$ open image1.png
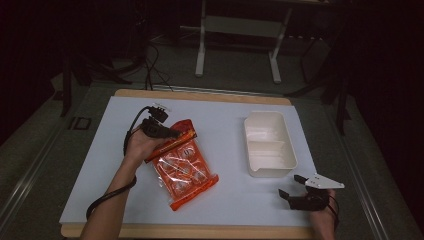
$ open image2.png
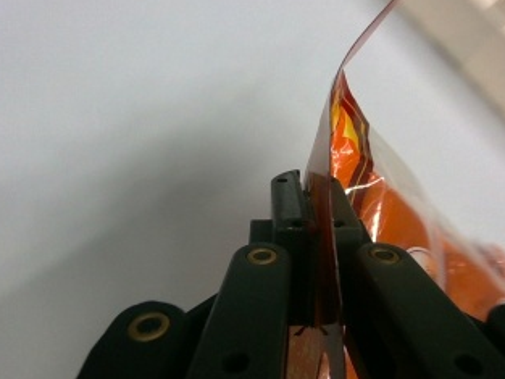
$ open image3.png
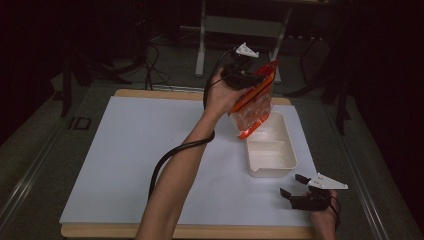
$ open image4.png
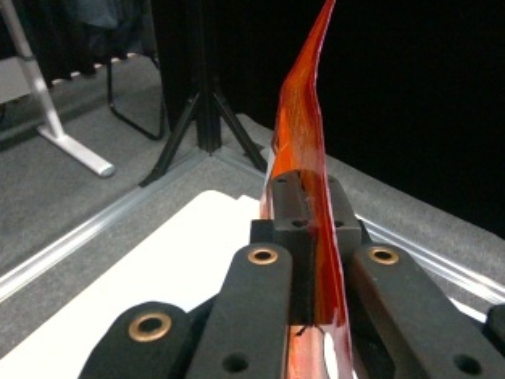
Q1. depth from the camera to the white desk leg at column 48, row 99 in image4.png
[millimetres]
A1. approx. 1532 mm

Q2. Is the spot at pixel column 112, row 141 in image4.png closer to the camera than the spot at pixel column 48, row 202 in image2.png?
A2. no

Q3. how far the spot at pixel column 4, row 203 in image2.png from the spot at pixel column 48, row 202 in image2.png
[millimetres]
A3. approx. 19 mm

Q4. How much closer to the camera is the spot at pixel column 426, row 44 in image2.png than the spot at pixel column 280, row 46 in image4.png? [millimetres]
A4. 1041 mm

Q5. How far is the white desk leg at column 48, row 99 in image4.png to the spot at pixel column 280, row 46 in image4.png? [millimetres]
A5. approx. 1007 mm

